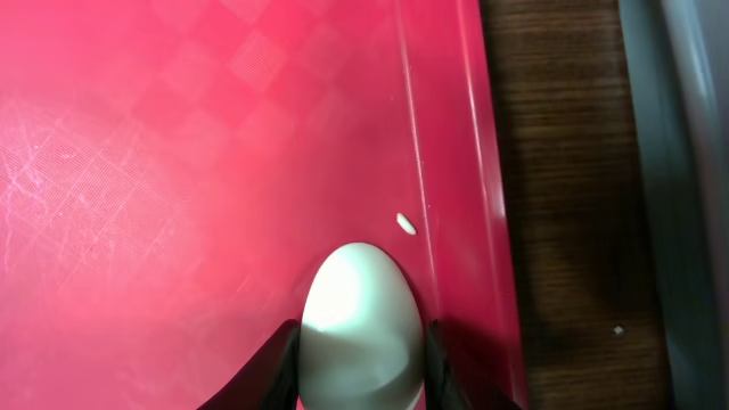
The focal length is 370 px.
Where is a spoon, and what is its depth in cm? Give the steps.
Position in the image: (359, 308)
Opposite edges: (301, 326), (422, 326)
Size in the image = 422 - 301 = 121 px
True size ≈ 3.1 cm
Depth = focal length × true size / size in the image = 370 × 3.1 / 121 = 9.5 cm
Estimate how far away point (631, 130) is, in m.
0.105
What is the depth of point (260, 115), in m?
0.099
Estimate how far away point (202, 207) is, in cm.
9.9
